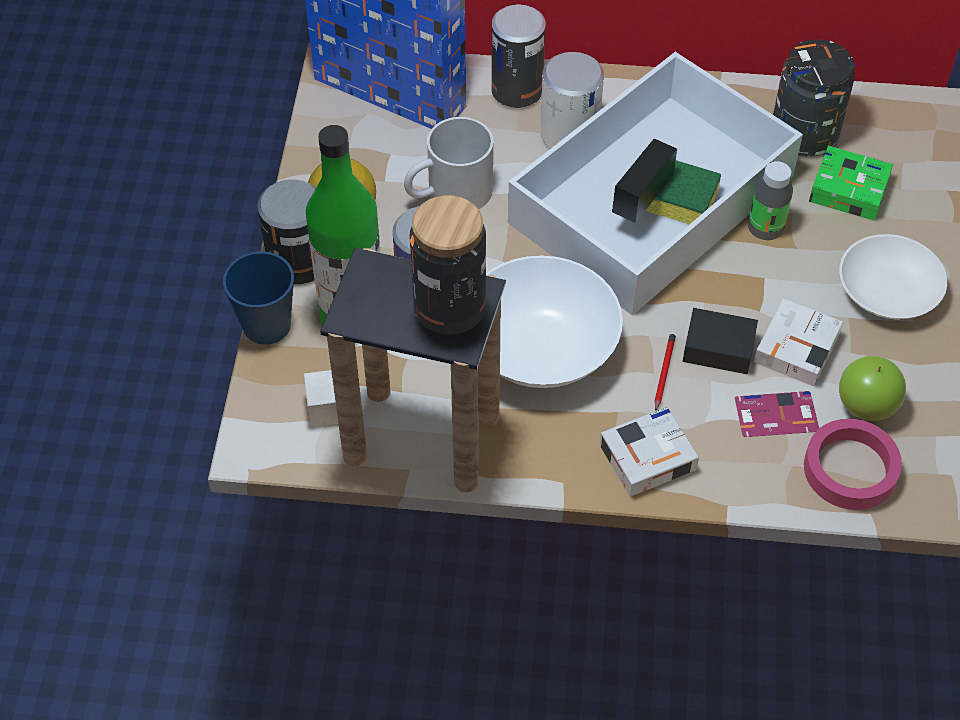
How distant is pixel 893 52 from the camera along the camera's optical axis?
88.78 inches

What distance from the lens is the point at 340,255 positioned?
1.73 m

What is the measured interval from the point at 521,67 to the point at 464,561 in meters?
0.81

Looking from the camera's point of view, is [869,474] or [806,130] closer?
[869,474]

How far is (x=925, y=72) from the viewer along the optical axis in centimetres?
227.9

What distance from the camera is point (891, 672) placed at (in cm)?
234.8

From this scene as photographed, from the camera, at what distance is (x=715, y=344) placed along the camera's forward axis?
71.57 inches

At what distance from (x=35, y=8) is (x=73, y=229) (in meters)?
0.58

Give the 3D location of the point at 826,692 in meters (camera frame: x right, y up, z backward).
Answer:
(0.497, -0.477, -2.330)

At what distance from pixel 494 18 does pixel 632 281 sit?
397 millimetres

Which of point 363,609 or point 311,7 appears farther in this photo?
point 363,609

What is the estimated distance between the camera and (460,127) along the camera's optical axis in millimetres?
1955

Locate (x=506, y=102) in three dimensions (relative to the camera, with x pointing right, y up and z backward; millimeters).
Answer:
(34, 327, -2061)

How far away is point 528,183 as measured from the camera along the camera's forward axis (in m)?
1.93

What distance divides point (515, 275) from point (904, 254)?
463 millimetres

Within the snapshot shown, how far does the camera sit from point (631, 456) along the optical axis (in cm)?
173.8

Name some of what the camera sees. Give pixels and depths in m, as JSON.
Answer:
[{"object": "cube", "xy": [320, 398], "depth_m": 1.762}, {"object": "card", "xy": [776, 414], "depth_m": 1.800}]

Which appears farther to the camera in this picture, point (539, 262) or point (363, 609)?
point (363, 609)
